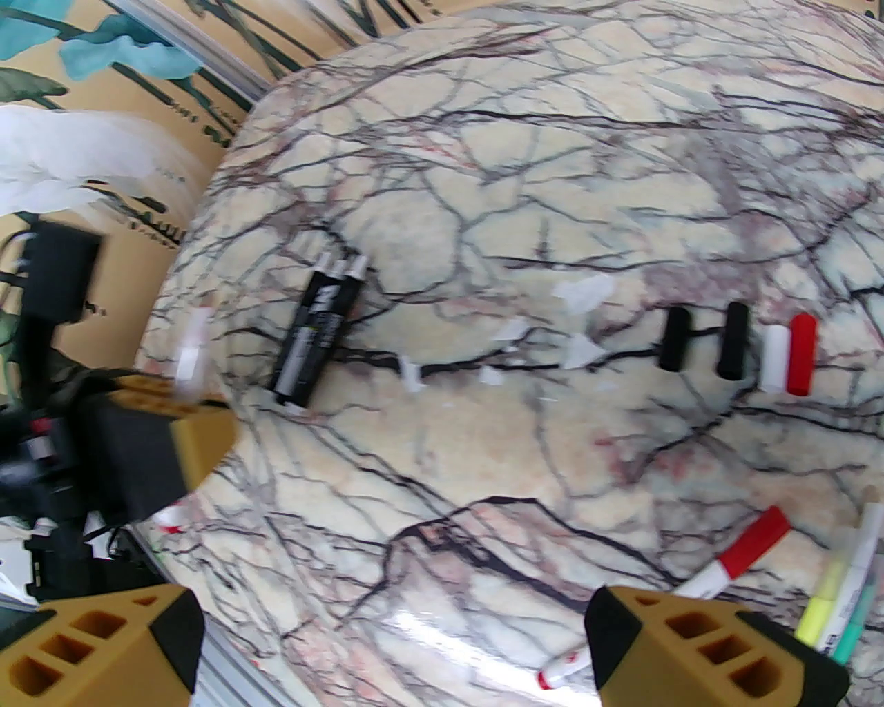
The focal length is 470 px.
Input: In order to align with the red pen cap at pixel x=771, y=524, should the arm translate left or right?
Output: Right, I think.
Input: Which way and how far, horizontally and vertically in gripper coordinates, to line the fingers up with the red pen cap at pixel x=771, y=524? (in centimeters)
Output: It's 16.3 centimeters right and 4.6 centimeters down in the gripper's frame.
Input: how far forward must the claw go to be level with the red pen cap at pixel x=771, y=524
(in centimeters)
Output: About 3.4 centimeters, forward only.
